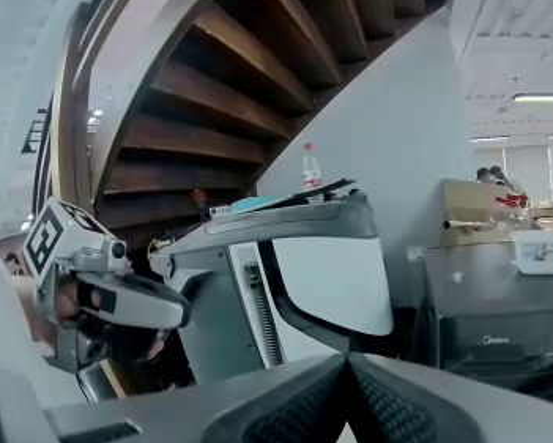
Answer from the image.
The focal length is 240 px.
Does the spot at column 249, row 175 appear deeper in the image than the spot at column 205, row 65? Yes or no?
Yes.
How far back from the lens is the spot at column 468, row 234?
0.84 m.
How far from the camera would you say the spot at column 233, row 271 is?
0.60 m.
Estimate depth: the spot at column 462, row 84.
1.33 m.
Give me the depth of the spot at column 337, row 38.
1.29 m.
